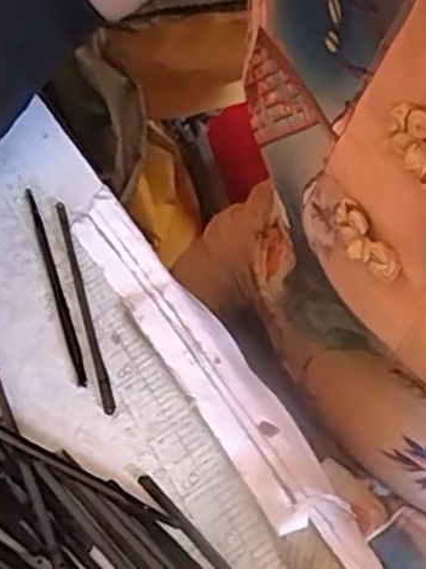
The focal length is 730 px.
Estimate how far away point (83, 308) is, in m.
0.29
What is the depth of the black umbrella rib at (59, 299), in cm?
29.7
